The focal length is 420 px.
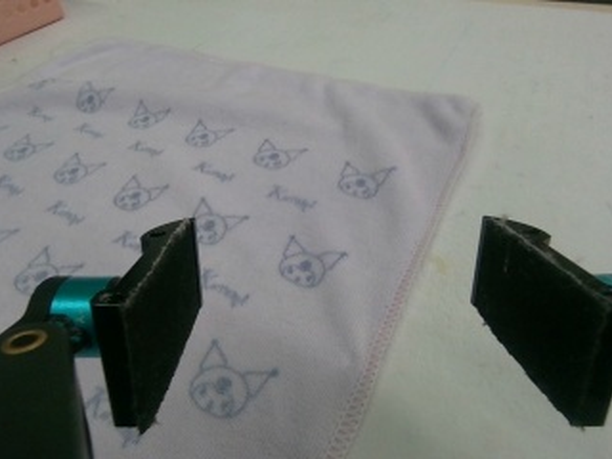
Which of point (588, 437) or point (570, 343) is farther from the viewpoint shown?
point (588, 437)

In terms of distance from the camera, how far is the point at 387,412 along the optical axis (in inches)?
5.44

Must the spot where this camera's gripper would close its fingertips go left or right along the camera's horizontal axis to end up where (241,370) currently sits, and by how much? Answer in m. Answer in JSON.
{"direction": "left", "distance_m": 0.029}

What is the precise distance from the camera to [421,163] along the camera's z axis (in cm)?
22.5

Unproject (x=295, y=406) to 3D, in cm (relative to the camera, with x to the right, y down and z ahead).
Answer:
(-0.4, 6.0, 14.1)

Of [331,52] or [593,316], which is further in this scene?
[331,52]

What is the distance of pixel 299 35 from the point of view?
0.358m

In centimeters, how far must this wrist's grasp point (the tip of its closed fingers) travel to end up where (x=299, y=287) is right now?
6.5

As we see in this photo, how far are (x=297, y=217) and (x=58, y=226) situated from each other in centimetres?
12.6

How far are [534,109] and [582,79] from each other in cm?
5.2

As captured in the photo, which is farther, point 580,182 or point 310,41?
point 310,41

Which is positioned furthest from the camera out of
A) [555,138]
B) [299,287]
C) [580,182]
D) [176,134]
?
[176,134]

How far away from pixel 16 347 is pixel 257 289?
0.115m

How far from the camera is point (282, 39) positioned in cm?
35.5

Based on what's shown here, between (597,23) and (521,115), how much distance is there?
6.12 inches

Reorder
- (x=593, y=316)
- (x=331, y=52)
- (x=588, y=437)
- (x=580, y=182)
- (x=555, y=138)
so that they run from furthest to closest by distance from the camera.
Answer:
1. (x=331, y=52)
2. (x=555, y=138)
3. (x=580, y=182)
4. (x=588, y=437)
5. (x=593, y=316)

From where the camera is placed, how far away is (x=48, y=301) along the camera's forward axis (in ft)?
0.249

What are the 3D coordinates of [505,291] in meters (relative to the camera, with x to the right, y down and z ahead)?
(0.043, 0.013, 0.091)

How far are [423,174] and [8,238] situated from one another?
0.716 feet

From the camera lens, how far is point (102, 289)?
77mm

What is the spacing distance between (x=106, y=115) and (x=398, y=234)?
0.225 metres

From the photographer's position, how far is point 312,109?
0.271 m

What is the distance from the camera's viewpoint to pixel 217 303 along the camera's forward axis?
0.173m

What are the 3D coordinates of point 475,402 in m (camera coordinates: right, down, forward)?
(0.056, 0.057, 0.138)

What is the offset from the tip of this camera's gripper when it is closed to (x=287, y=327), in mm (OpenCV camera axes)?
(-13, 32, 49)

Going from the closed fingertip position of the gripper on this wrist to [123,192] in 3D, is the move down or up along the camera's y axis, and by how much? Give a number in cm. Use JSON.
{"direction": "up", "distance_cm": 2.7}

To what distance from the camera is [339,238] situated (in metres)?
0.192
